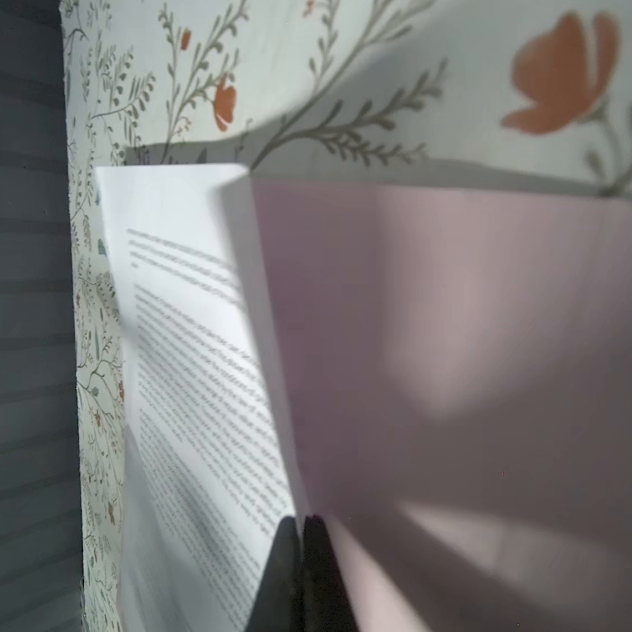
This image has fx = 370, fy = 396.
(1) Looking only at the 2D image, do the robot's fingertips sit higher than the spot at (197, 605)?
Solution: yes
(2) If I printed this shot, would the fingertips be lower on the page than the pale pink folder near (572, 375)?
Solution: yes
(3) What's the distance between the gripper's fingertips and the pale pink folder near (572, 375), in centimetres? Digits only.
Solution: 7.1
